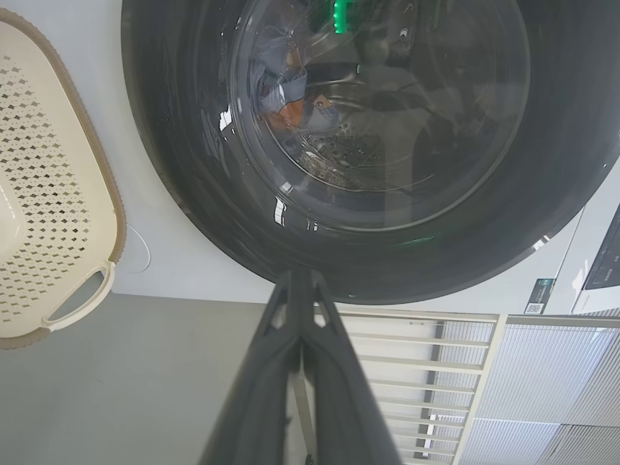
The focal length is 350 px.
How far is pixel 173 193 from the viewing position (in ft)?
1.324

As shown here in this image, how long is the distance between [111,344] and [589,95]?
28.85 inches

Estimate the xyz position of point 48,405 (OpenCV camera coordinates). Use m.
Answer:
(-0.366, 0.243, 0.496)

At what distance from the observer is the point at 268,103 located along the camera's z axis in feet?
1.360

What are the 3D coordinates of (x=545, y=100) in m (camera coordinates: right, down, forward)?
(0.206, -0.116, 0.302)

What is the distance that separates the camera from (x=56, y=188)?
43.5cm

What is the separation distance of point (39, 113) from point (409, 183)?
0.427m

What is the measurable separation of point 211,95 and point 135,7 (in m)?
0.098

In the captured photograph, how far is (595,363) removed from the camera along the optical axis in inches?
29.21

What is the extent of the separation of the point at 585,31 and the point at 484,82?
0.277 feet

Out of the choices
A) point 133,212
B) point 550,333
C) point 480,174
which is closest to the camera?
point 480,174

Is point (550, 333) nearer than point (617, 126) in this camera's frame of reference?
No

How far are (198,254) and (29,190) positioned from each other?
222mm

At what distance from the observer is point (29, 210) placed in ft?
1.460

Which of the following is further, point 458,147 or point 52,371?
point 52,371

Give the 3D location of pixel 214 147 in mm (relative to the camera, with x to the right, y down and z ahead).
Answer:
(-103, -92, 380)

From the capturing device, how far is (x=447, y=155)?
1.242 ft

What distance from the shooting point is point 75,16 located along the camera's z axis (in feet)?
1.112

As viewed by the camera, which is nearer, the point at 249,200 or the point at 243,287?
the point at 249,200

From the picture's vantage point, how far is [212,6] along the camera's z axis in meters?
0.307

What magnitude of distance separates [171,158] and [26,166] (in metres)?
0.203

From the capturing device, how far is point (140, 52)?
12.62 inches

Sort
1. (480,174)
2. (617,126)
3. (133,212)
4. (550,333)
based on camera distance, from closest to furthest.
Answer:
(617,126)
(480,174)
(133,212)
(550,333)
